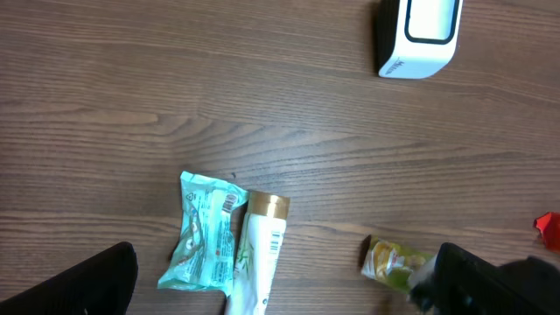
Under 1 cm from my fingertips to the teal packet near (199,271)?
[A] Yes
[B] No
[B] No

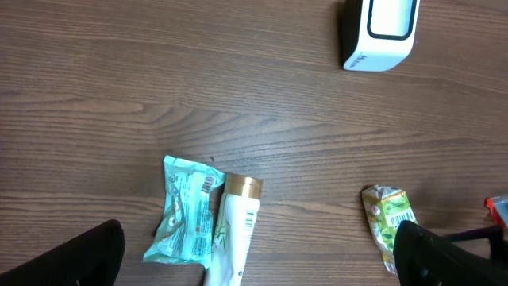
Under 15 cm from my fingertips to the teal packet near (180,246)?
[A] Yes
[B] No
[B] No

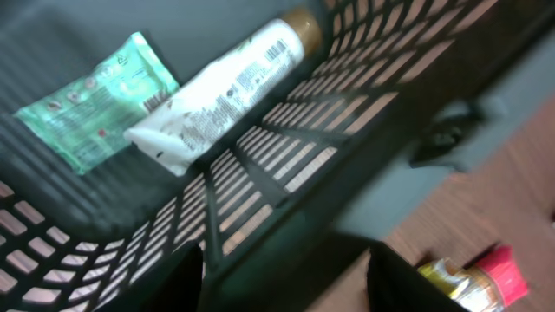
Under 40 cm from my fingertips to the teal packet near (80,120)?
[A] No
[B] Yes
[B] Yes

